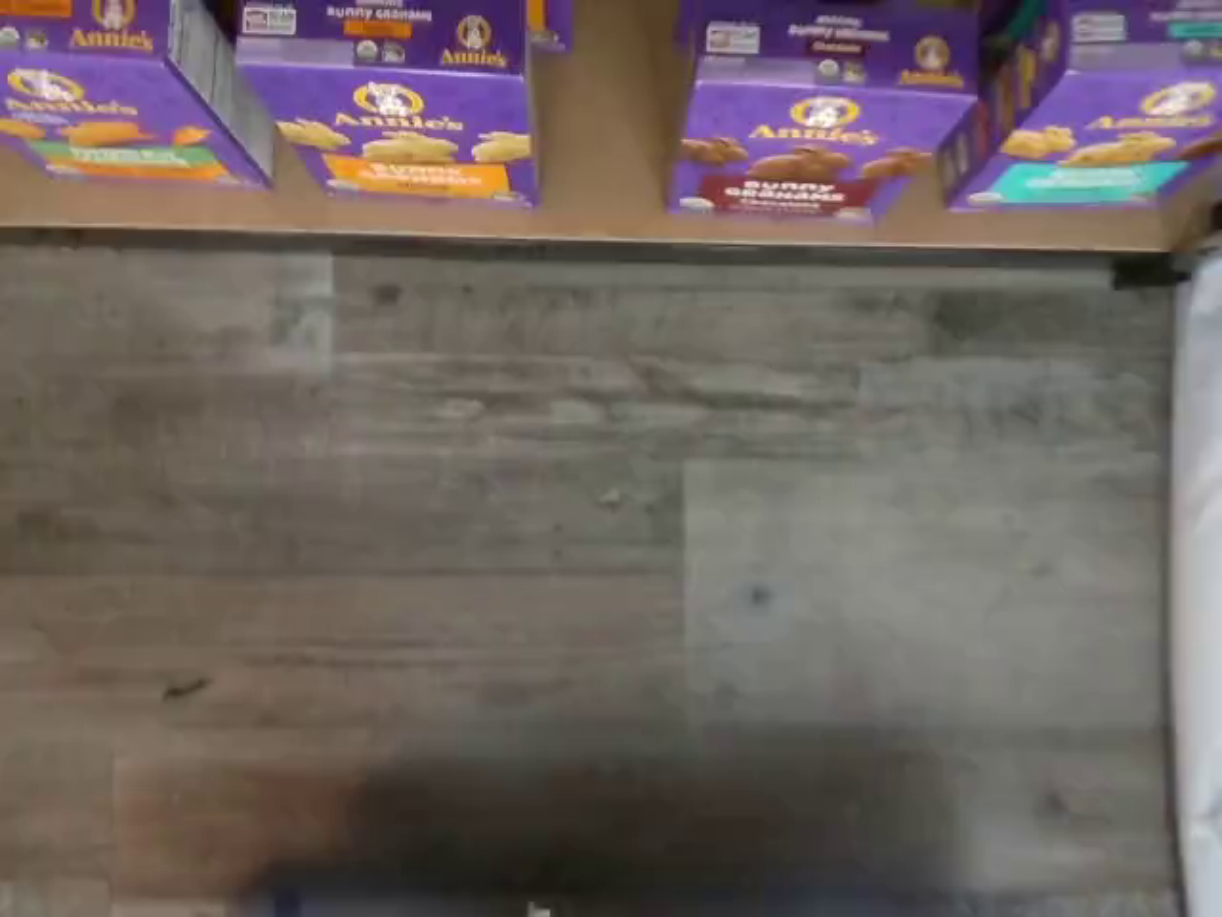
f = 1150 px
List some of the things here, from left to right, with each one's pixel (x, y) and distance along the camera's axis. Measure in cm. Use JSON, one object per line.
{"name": "purple snack box", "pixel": [100, 88], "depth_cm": 58.5}
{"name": "purple snack box", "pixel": [384, 98], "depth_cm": 58.2}
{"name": "wooden shelf", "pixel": [610, 107], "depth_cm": 76.3}
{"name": "purple snack box", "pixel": [799, 107], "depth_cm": 58.6}
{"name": "purple snack box", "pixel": [1093, 102], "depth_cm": 60.3}

